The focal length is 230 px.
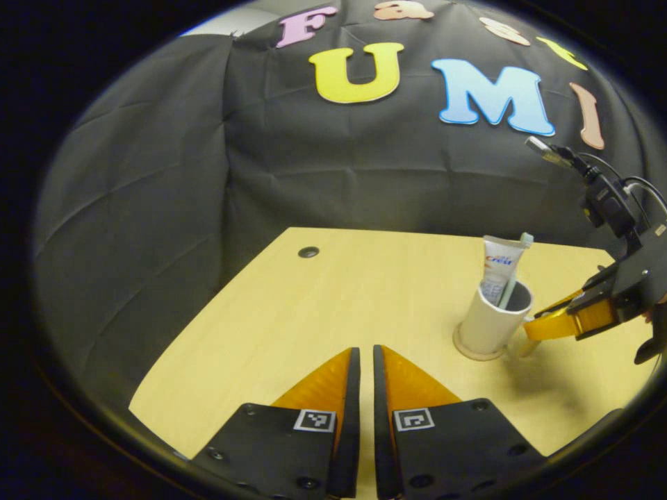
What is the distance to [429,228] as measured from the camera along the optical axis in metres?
0.702

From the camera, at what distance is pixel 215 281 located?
0.935 m

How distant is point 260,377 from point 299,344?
0.093 m

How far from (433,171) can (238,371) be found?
30.06 inches

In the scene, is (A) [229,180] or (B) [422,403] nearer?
(B) [422,403]

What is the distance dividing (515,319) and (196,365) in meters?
0.509

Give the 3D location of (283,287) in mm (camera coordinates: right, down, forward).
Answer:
(-113, 94, 487)

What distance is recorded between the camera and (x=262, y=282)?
510mm

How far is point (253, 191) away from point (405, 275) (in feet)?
2.449

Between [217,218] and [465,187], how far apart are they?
0.990 meters

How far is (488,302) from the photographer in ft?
0.713

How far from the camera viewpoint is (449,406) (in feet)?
0.191

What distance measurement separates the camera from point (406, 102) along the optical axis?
1.731ft

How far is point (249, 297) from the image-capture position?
0.466m

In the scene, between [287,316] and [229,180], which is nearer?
[287,316]

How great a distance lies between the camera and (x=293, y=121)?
2.237ft

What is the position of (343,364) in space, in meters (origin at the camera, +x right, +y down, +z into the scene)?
(0.004, 0.075, 0.114)

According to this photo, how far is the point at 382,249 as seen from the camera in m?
0.586

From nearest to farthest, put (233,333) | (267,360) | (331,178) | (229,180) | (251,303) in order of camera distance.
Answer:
(267,360) < (233,333) < (251,303) < (331,178) < (229,180)

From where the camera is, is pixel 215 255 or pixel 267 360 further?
pixel 215 255

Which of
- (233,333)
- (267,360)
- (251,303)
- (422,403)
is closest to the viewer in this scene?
(422,403)

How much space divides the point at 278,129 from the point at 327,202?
1.269ft

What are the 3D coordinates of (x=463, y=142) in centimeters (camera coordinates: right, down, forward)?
(38.6, -39.0, 52.8)
